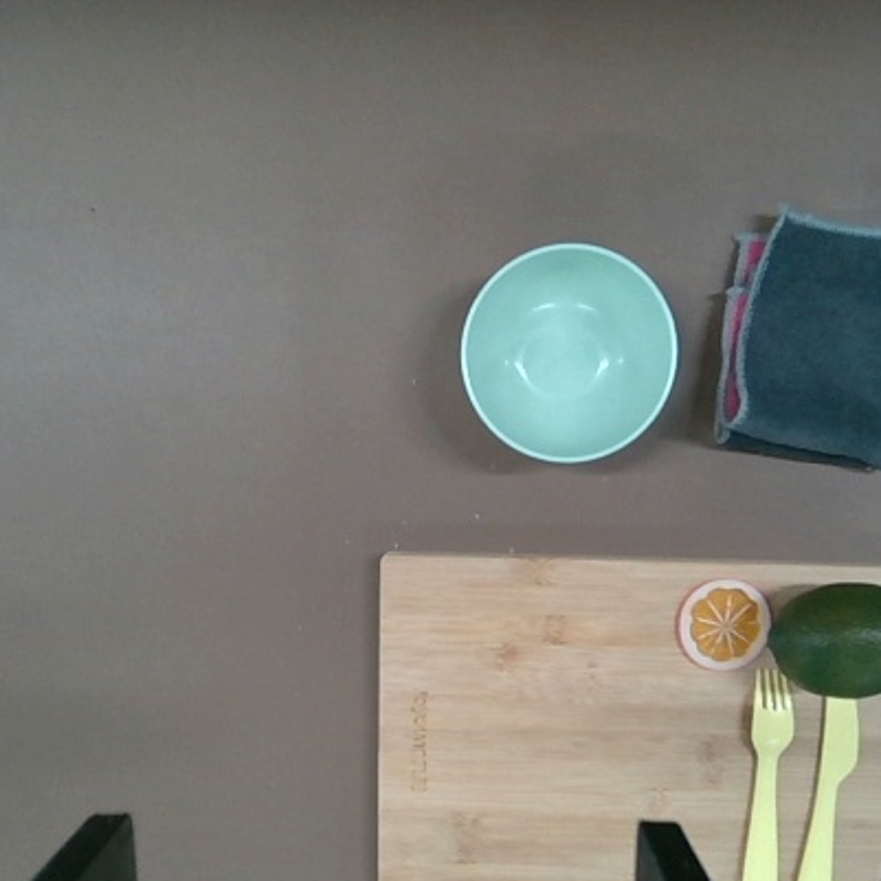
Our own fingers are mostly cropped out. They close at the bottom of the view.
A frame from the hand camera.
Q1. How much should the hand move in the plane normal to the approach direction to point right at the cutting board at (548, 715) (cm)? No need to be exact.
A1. right by 8; down by 10

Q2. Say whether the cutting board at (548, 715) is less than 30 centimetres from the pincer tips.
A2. no

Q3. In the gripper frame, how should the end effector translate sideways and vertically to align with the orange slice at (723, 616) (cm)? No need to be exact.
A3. right by 18; down by 3

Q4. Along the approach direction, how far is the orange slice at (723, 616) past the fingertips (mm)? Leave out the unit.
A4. 356

